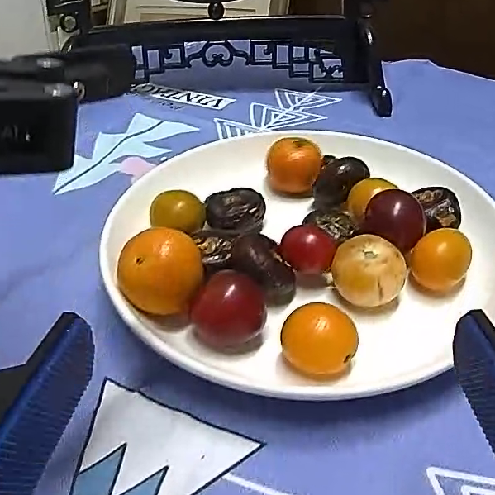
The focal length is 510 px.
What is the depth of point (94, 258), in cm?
33.0
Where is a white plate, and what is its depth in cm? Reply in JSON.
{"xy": [406, 339], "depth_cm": 25.9}
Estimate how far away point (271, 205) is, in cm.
37.5
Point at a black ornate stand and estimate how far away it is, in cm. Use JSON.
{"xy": [311, 48], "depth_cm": 59.5}
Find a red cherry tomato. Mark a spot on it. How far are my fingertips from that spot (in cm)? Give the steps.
Where the fingertips would meet: at (279, 320), depth: about 12.9 cm
Red cherry tomato: at (306, 245), depth: about 29.2 cm
Forward = object depth - fingertip depth = 29.2 - 12.9 = 16.3 cm
Right of the fingertips: about 1.6 cm
Down from the fingertips: about 0.1 cm
Distance = sqrt(forward^2 + right^2 + down^2) = sqrt(16.3^2 + 1.6^2 + 0.1^2) = 16.4 cm
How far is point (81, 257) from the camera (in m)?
0.332
